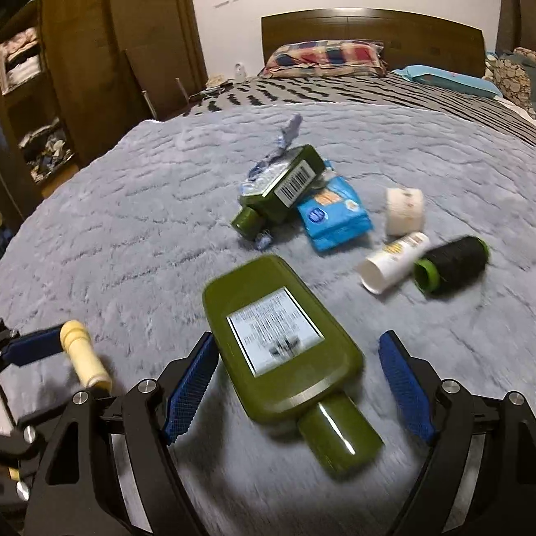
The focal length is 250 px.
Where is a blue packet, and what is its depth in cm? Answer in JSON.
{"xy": [333, 215], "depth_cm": 16.4}
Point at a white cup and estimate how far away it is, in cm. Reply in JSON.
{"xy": [405, 208], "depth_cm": 14.8}
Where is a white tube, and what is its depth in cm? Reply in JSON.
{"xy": [393, 262], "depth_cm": 13.2}
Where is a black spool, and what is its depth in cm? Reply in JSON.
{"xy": [453, 264], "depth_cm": 12.3}
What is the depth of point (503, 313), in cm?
11.3
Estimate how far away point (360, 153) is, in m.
0.270
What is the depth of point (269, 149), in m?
0.310
